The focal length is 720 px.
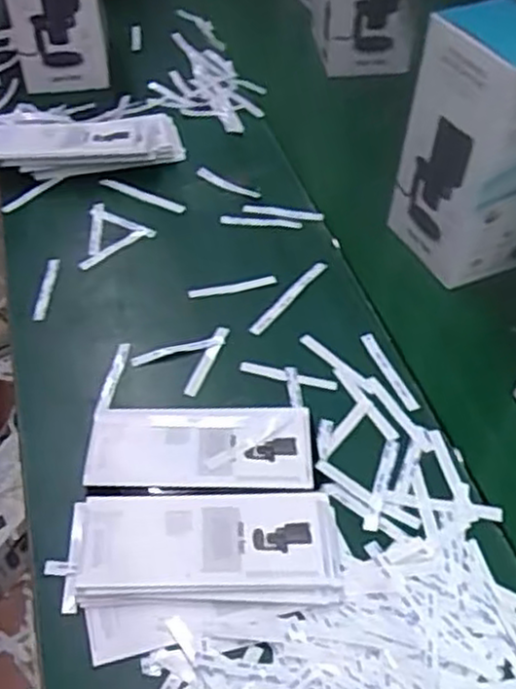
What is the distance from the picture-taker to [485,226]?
71.0cm

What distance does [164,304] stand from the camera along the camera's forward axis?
719mm

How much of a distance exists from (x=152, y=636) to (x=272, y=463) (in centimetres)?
16.3

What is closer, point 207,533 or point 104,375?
point 207,533

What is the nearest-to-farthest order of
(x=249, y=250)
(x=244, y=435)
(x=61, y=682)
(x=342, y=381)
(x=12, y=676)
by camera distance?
(x=61, y=682) → (x=244, y=435) → (x=342, y=381) → (x=249, y=250) → (x=12, y=676)

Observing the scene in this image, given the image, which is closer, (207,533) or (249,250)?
(207,533)

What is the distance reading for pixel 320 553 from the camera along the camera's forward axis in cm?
52.6

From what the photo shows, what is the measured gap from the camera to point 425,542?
1.807 feet

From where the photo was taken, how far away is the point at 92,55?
961 millimetres

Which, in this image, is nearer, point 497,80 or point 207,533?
point 207,533

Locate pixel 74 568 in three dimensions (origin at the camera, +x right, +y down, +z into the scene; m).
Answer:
(-0.138, 0.168, 0.529)

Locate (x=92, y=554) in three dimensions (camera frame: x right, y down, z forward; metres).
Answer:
(-0.122, 0.154, 0.518)

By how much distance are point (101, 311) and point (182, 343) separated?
0.317ft

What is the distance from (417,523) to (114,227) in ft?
1.513

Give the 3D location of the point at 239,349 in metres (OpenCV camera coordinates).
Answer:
(-0.018, 0.005, 0.686)

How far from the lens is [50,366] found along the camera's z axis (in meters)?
0.671

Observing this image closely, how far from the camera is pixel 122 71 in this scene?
1141 millimetres

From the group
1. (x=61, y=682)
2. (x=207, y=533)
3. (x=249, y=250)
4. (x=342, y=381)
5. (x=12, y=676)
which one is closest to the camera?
(x=61, y=682)

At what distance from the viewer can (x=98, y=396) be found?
648 millimetres

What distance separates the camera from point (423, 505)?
57.6 cm

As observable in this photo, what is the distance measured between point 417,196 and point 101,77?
49.9 centimetres

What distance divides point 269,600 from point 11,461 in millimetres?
929

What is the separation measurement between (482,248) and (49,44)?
0.620 m
